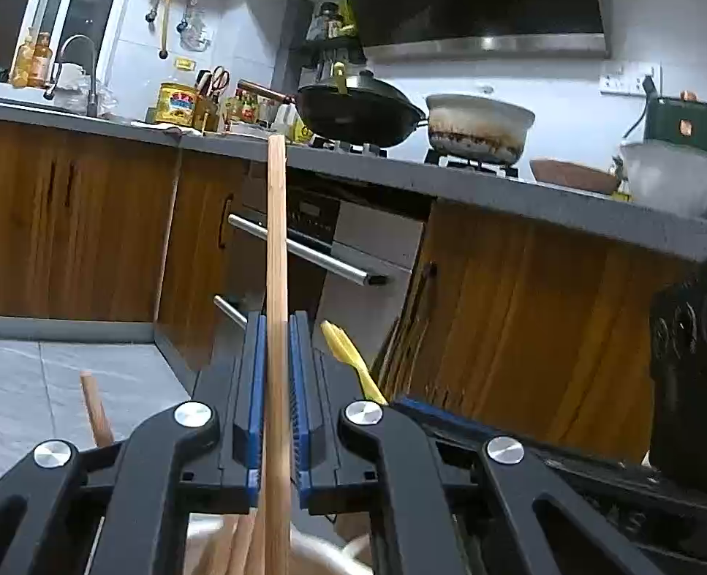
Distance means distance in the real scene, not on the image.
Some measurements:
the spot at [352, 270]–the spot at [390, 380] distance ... 18.9 centimeters
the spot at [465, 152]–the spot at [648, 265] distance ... 50.3 centimeters
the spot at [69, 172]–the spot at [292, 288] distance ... 85.8 centimeters
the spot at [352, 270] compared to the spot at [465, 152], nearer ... the spot at [352, 270]
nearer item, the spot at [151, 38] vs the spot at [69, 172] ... the spot at [69, 172]
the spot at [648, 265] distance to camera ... 42.7 centimeters
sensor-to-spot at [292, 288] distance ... 91.7 centimeters
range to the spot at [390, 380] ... 71.8 centimeters
